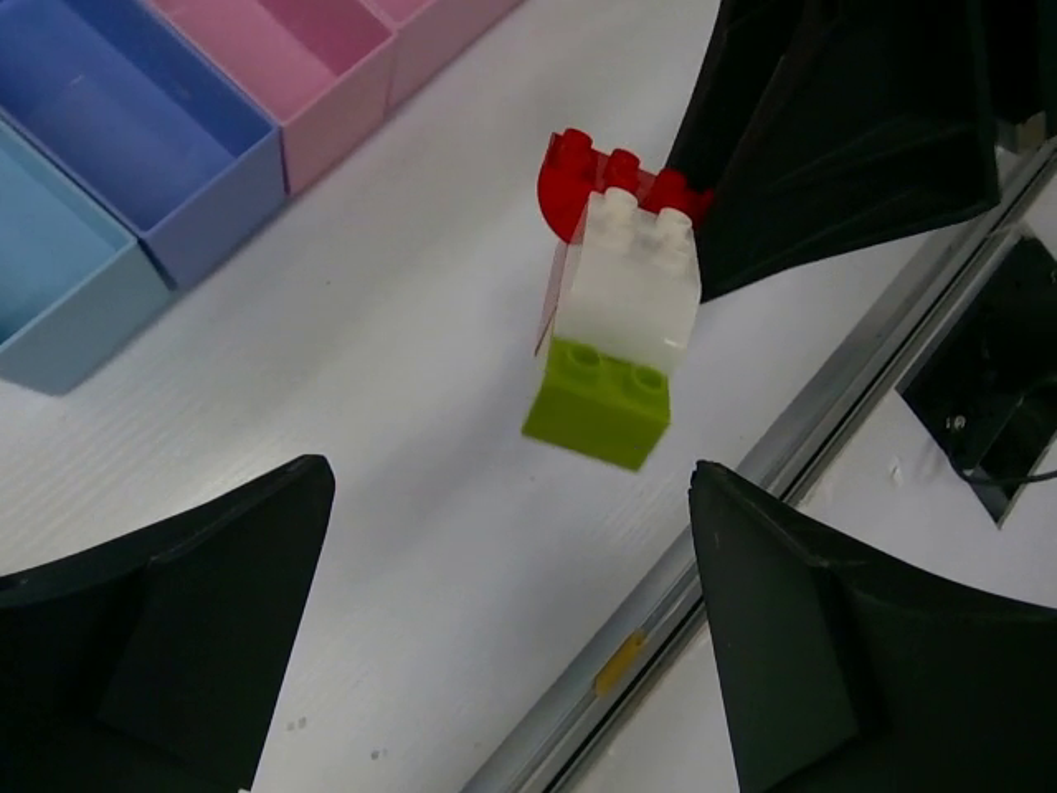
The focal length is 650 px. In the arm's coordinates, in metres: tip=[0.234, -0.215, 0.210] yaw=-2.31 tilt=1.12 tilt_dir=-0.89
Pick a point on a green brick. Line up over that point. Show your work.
Green brick: at (600, 405)
Spot straight below the gripper: (403, 511)
Error right in the image ≈ 0.021 m
Error up in the image ≈ 0.016 m
Image right, in the arm's axes = (cos(yaw), sin(yaw)) = (cos(-2.31), sin(-2.31)) = (-0.674, -0.739)
Image up, in the arm's axes = (-sin(yaw), cos(yaw)) = (0.739, -0.674)
Move = error right · image right + error up · image up = 0.021 · (-0.674, -0.739) + 0.016 · (0.739, -0.674) = (-0.002, -0.026) m
New position = tip + move = (0.234, -0.215) + (-0.002, -0.026) = (0.232, -0.241) m
Length of the move = √((-0.002)² + (-0.026)²) = 0.026 m
Lined up already (within 0.02 m)? 0.026 ≥ 0.02, so no
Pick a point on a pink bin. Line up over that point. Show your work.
Pink bin: at (314, 61)
Spot straight below the gripper: (403, 511)
Error right in the image ≈ -0.063 m
Error up in the image ≈ 0.240 m
Image right, in the arm's axes = (cos(yaw), sin(yaw)) = (cos(-2.31), sin(-2.31)) = (-0.674, -0.739)
Image up, in the arm's axes = (-sin(yaw), cos(yaw)) = (0.739, -0.674)
Move = error right · image right + error up · image up = -0.063 · (-0.674, -0.739) + 0.240 · (0.739, -0.674) = (0.220, -0.115) m
New position = tip + move = (0.234, -0.215) + (0.220, -0.115) = (0.454, -0.330) m
Length of the move = √(0.220² + (-0.115)²) = 0.248 m
Lined up already (within 0.02 m)? 0.248 ≥ 0.02, so no
